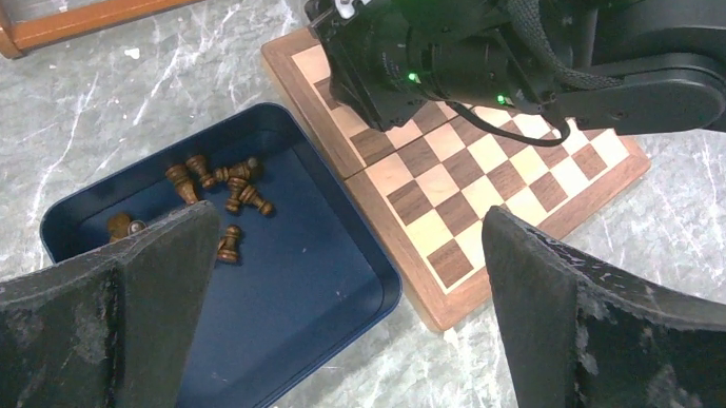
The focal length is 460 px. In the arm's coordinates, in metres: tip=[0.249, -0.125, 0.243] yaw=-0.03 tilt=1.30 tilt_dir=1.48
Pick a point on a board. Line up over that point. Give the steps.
Board: pixel (426, 173)
Spot straight below the gripper: (289, 293)
Error right in the image ≈ 0.108 m
Error up in the image ≈ 0.103 m
Image right, in the arm's axes = (cos(yaw), sin(yaw)) = (cos(-0.03), sin(-0.03)) = (1.000, -0.030)
Image up, in the arm's axes = (-sin(yaw), cos(yaw)) = (0.030, 1.000)
Move = error right · image right + error up · image up = 0.108 · (1.000, -0.030) + 0.103 · (0.030, 1.000) = (0.111, 0.100) m
Target = tip + move = (0.249, -0.125) + (0.111, 0.100) = (0.360, -0.025) m
Length of the move = √(0.111² + 0.100²) = 0.149 m
Lined up to begin with (within 0.02 m)? 0.149 ≥ 0.02, so no
